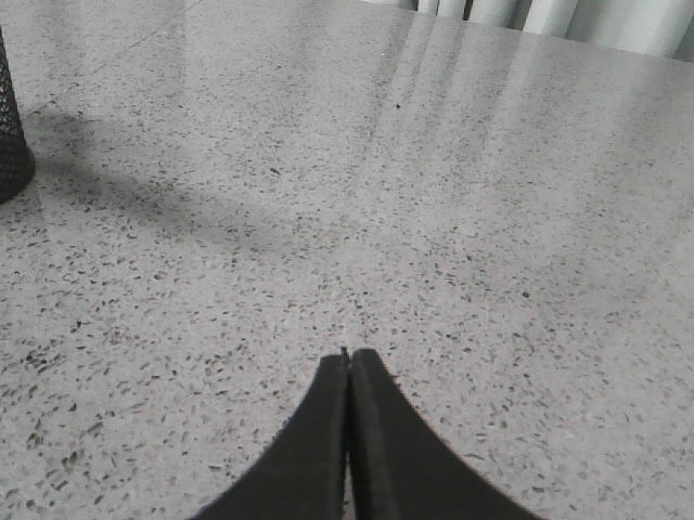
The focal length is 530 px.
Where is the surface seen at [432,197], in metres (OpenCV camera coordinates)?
(0.039, -0.025, 0.258)

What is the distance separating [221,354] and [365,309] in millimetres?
53

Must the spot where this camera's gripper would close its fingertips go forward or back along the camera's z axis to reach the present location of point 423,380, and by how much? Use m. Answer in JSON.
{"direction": "forward", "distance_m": 0.051}

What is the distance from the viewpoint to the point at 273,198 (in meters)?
0.24

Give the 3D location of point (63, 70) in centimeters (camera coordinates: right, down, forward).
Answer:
(-16.4, -10.1, 30.5)

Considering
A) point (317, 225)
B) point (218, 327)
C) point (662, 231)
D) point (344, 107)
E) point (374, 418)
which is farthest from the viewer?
point (344, 107)

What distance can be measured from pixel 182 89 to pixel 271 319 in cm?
19.0

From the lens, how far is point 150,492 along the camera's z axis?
129mm

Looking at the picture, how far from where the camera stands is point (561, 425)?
0.16 meters

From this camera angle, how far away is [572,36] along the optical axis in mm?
569

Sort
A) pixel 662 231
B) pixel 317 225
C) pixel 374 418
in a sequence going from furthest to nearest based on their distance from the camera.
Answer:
pixel 662 231, pixel 317 225, pixel 374 418

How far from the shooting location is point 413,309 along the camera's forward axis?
193 mm

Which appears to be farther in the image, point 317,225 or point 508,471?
point 317,225

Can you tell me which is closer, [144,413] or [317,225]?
[144,413]

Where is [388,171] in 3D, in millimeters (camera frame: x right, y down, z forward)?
(19, -39, 272)

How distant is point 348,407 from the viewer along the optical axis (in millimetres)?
91

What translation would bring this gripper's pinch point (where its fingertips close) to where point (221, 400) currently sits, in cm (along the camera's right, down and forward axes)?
(-3.8, 1.1, 3.4)

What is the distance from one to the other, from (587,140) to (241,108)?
0.22 meters

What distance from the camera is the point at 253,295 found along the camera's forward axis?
186 mm

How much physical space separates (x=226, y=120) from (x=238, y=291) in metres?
0.14

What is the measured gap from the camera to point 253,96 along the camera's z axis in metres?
0.32

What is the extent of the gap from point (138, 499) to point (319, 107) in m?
0.24

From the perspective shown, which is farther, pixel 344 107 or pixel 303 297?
pixel 344 107

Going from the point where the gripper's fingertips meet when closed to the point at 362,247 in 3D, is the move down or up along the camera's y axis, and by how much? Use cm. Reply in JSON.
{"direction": "up", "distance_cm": 3.2}

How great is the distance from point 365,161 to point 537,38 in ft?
1.11

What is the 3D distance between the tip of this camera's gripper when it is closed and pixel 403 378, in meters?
0.05

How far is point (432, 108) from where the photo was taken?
0.34m
